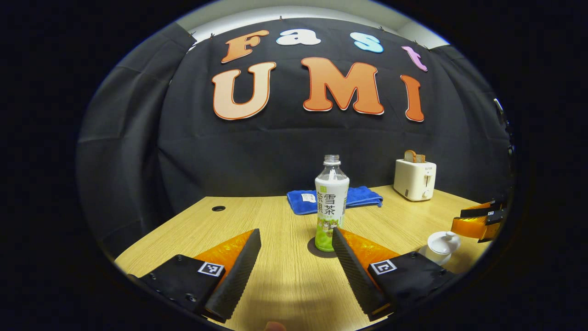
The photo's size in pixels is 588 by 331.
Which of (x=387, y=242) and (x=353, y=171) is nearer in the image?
(x=387, y=242)

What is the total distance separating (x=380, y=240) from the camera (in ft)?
0.768

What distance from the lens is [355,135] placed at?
0.543 m

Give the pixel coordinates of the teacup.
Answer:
(440, 248)

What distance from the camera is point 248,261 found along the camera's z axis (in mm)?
95

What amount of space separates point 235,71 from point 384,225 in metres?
0.816

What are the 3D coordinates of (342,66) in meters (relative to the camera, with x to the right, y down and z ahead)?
(0.209, -0.497, 0.470)

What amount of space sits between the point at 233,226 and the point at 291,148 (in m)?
0.364

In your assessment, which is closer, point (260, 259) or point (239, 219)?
point (260, 259)

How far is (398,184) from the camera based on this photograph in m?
0.512

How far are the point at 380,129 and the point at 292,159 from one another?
0.405m

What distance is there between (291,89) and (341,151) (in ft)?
1.114

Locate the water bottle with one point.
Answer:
(330, 202)

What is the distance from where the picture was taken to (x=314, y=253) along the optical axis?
0.230 meters

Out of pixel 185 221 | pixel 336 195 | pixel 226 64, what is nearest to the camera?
pixel 336 195

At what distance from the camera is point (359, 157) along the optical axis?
0.565m

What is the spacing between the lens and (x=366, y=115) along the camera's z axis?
0.523 meters

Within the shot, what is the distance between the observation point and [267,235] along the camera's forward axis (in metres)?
0.306

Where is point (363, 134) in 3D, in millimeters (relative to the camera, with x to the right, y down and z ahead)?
(284, -152, 542)
